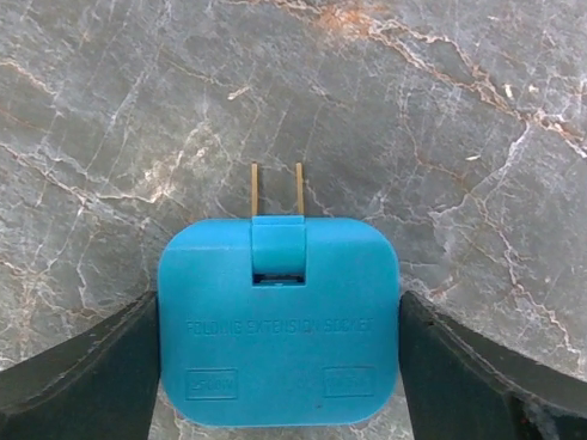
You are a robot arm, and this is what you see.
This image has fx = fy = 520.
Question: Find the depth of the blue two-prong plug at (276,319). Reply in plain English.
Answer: 13.6 centimetres or so.

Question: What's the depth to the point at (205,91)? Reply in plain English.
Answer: Looks like 15.0 centimetres.

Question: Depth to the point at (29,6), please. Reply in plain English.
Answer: Its depth is about 14.7 centimetres.

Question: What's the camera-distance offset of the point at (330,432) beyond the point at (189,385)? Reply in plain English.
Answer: Around 2.2 centimetres deeper.

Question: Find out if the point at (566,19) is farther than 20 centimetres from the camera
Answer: no

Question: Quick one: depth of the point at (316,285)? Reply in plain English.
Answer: The camera is 13.6 centimetres from the point at (316,285).

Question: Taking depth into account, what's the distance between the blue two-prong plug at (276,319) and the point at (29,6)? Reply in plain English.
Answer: ~11.2 centimetres

